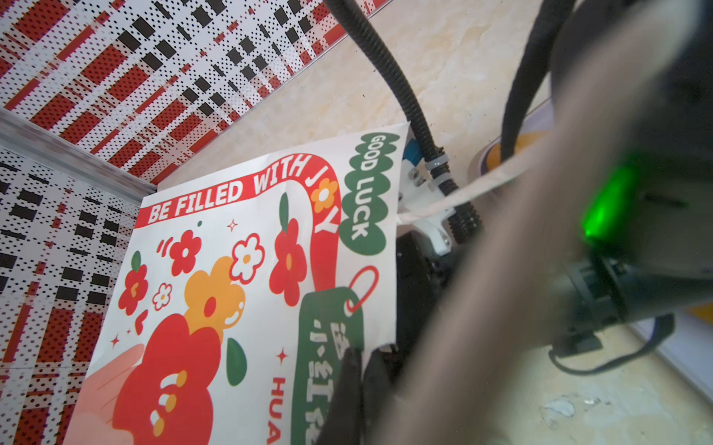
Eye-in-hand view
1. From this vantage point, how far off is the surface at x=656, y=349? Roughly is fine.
Looks like 16 cm.
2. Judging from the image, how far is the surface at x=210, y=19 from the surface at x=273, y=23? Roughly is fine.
Around 10 cm, point to point.
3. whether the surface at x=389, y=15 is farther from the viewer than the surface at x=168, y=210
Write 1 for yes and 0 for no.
1
